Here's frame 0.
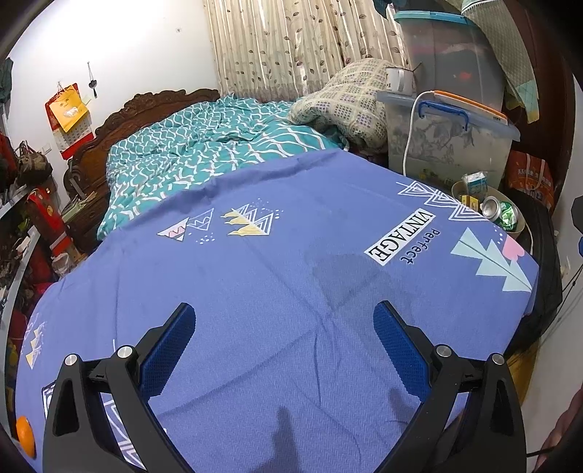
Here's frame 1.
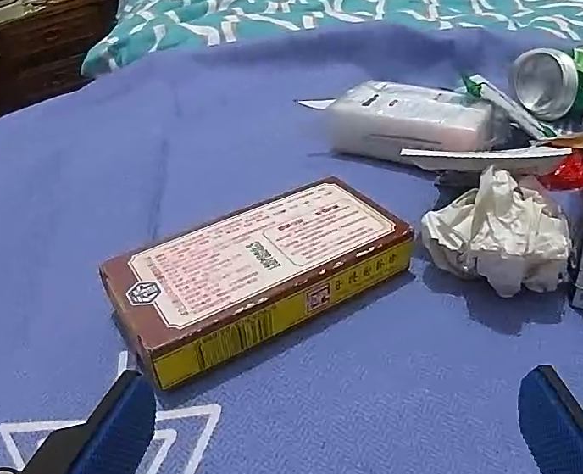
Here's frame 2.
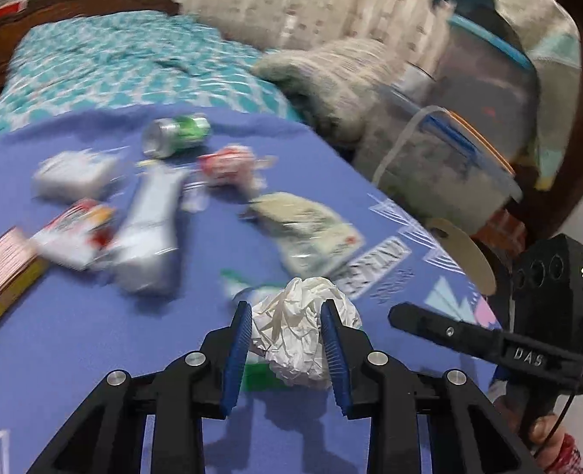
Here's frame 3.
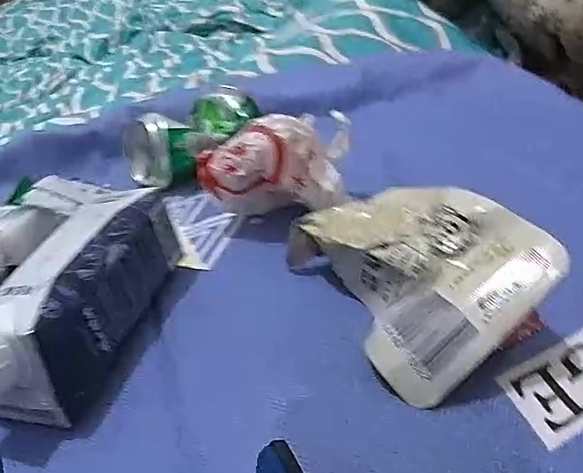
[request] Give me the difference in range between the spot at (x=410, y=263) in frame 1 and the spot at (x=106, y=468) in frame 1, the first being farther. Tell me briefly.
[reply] 147 mm behind.
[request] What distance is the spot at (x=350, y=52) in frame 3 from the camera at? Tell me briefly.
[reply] Estimated at 625 mm.
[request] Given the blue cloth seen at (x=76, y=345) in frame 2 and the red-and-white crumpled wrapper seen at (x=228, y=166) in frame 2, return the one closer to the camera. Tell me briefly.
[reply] The blue cloth is nearer the lens.
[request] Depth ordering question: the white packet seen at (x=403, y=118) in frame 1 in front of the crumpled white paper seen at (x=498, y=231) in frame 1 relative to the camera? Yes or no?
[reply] no
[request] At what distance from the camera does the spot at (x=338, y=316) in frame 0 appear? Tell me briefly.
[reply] 232 mm.
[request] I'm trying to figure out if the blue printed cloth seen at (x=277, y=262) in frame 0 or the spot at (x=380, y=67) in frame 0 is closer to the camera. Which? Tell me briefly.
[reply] The blue printed cloth seen at (x=277, y=262) in frame 0 is in front.
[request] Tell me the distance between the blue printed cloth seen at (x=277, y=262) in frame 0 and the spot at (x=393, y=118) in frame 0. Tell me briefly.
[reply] approx 597 mm
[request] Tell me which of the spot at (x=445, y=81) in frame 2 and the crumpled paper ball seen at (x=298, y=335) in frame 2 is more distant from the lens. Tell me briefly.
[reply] It's the spot at (x=445, y=81) in frame 2.
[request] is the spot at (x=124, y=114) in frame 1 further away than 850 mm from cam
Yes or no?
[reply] no
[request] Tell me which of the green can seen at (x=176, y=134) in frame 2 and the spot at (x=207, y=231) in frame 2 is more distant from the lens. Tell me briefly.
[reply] The green can seen at (x=176, y=134) in frame 2 is deeper.
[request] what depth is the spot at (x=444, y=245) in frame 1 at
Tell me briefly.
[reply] Around 205 mm.
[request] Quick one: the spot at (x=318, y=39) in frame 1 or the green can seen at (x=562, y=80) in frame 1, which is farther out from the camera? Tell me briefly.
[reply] The spot at (x=318, y=39) in frame 1, it's more distant.
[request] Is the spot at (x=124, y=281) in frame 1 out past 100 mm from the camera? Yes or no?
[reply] yes
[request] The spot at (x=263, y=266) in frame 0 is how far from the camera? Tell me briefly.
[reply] Somewhere near 312 mm.
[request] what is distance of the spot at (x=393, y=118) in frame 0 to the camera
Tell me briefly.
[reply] 558 mm, roughly.
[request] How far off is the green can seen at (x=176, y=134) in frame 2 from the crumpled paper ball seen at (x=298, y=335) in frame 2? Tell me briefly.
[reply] It comes to 316 mm.
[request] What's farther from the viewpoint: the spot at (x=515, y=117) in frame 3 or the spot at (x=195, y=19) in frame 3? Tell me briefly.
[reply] The more distant is the spot at (x=195, y=19) in frame 3.
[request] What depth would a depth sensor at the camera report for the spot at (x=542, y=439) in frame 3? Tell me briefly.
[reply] The spot at (x=542, y=439) in frame 3 sits about 158 mm away.
